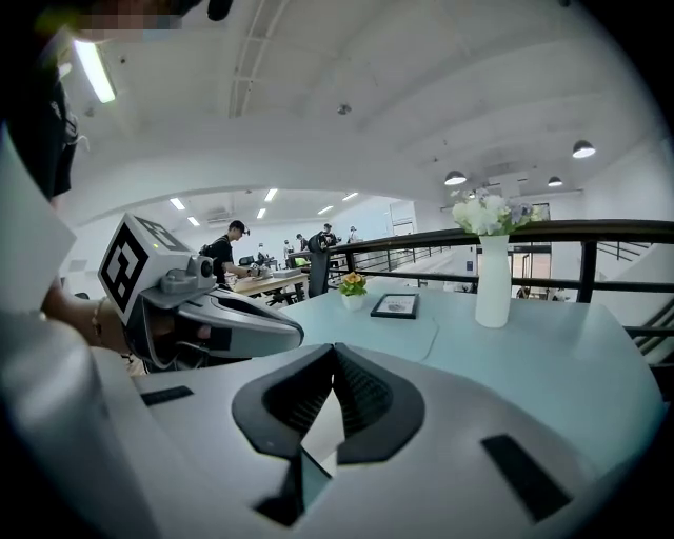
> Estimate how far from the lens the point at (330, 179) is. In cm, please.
291.3 centimeters.
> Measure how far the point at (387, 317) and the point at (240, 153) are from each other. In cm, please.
295.8 centimeters.
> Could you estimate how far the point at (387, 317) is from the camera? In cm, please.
50.7 centimeters.
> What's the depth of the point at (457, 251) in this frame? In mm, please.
5203 millimeters.
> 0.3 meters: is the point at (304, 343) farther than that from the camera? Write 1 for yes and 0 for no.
1
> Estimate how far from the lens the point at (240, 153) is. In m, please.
1.961 meters.
